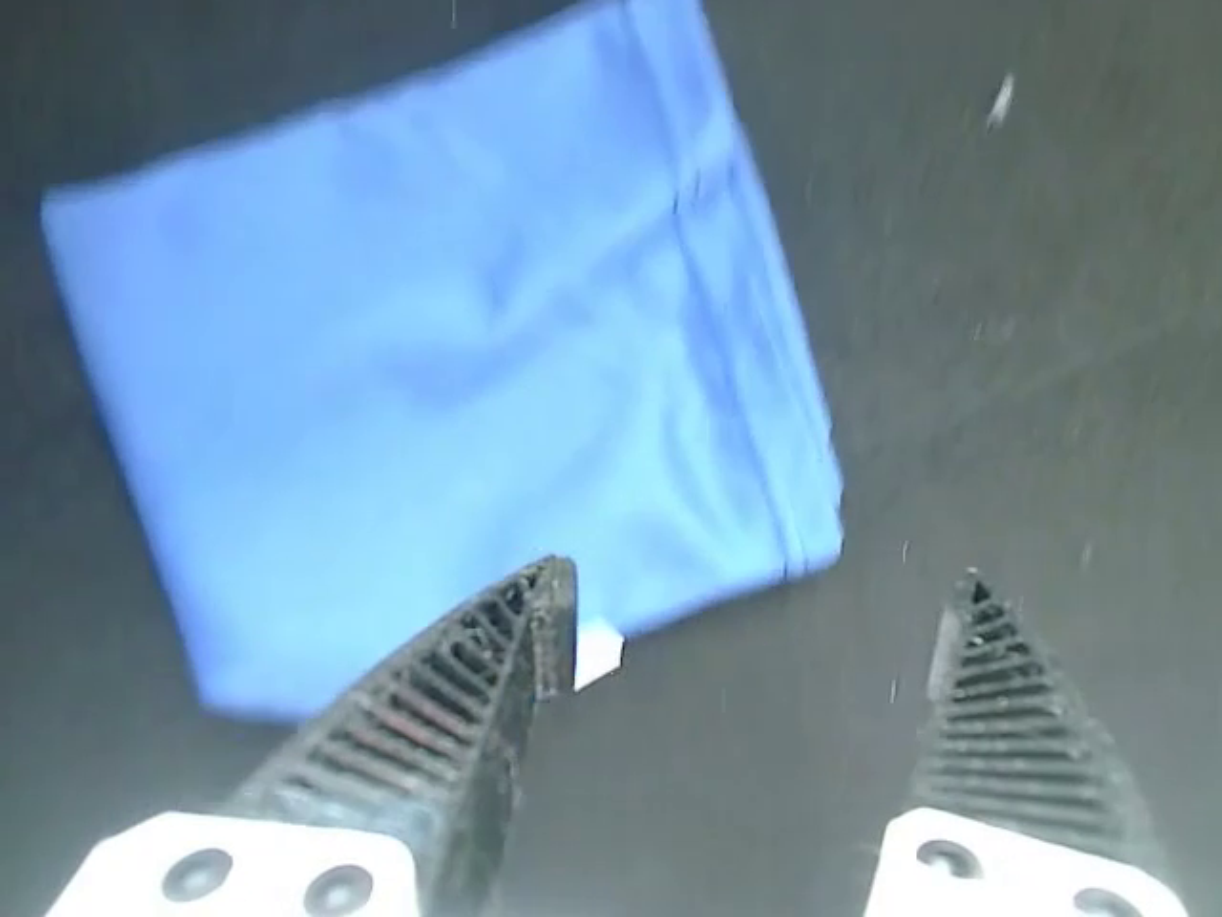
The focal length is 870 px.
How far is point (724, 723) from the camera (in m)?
0.255
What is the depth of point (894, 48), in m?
0.255
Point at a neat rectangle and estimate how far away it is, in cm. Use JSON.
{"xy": [442, 365], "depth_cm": 25.0}
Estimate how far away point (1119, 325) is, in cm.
25.7
